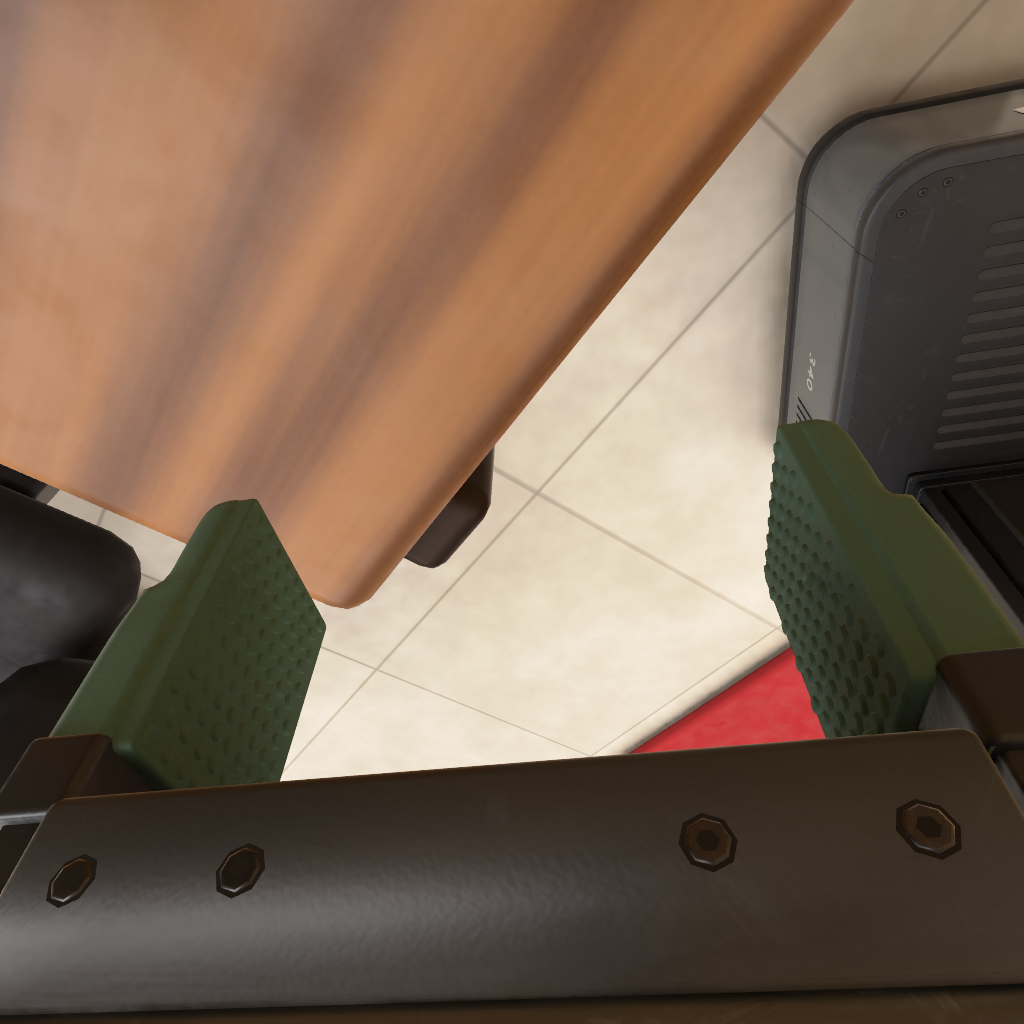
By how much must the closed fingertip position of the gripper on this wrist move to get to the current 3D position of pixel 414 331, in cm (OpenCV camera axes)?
(-2.9, -5.5, 5.2)

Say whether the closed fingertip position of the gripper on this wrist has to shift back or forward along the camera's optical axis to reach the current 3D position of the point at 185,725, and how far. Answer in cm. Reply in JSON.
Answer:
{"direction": "back", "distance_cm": 3.5}

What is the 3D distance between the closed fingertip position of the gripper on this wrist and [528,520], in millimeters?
1039

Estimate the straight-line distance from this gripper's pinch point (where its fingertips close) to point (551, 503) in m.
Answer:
1.016

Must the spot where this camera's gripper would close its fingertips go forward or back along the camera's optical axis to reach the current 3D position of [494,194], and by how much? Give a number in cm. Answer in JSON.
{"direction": "forward", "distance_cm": 2.9}

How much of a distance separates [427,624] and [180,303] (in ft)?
3.970

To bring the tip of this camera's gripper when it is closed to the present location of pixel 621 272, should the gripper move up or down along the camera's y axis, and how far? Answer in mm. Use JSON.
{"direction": "up", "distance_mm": 68}

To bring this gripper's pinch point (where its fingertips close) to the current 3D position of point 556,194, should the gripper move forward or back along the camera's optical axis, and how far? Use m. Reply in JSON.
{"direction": "forward", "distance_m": 0.029}

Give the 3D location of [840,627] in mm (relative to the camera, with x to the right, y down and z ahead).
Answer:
(46, 16, 92)

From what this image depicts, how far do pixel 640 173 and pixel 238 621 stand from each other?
0.133 m

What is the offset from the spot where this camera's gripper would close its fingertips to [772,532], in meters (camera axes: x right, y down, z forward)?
(0.047, -0.001, -0.006)

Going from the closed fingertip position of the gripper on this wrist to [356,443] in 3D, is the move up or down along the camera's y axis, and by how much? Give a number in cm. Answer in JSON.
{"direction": "up", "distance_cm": 2.7}

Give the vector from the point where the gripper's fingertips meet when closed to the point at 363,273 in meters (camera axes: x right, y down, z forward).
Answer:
(-0.041, -0.068, 0.042)

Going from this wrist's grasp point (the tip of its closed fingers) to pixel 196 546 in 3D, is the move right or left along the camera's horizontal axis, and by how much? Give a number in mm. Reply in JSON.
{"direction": "left", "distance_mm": 57}

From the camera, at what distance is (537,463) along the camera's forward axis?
1092 mm

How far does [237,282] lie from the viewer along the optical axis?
6.92 inches

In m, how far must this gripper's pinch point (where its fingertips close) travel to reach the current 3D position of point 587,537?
1.071

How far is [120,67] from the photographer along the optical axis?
5.73 inches

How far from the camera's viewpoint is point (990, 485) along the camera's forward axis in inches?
29.81

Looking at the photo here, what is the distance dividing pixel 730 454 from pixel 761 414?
0.268 feet
